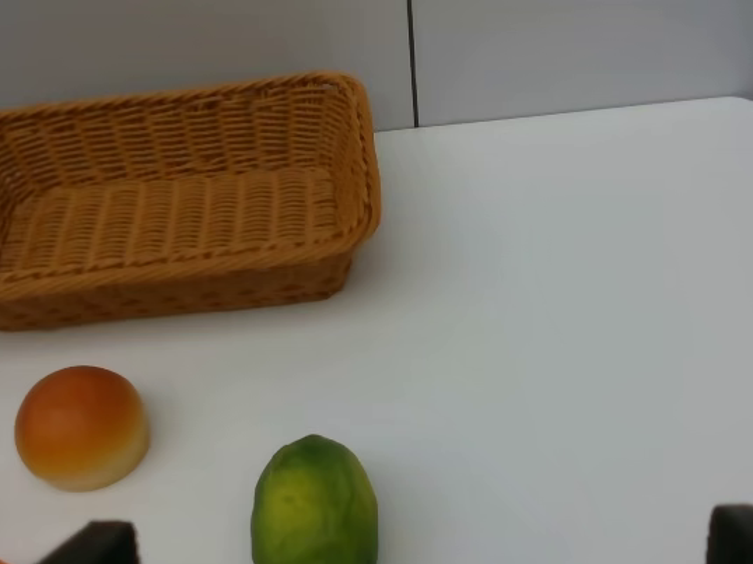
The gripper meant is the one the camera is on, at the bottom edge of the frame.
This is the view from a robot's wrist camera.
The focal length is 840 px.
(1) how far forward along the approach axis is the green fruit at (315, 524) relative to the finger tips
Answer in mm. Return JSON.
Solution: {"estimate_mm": 211}
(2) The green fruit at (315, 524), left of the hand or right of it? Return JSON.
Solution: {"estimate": "left"}
